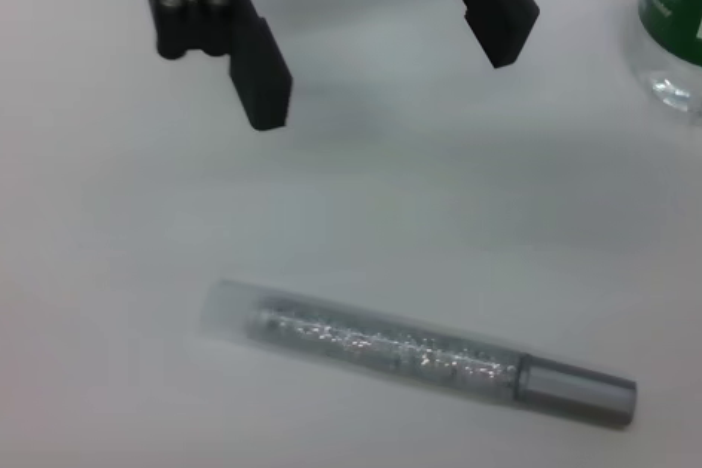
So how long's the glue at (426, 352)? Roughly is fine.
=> Roughly 13 cm at its longest.
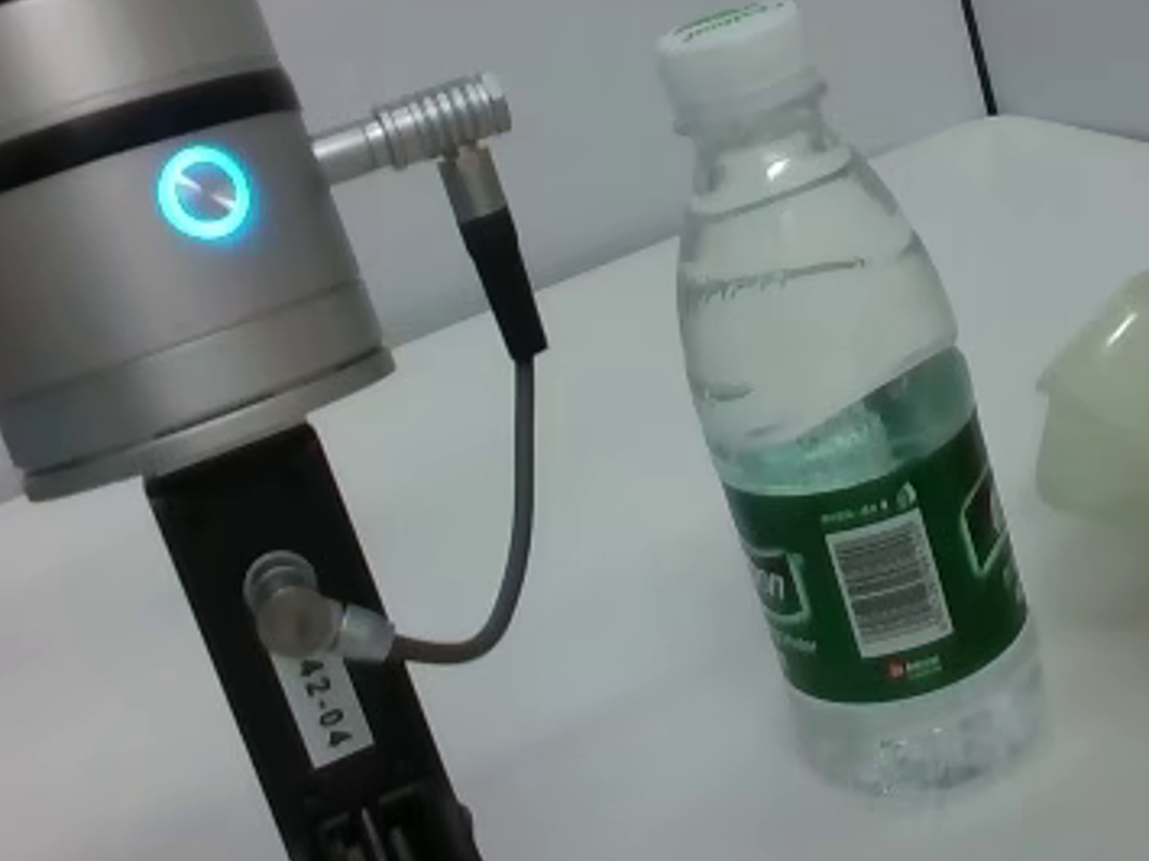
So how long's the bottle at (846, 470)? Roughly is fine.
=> Roughly 18 cm at its longest.
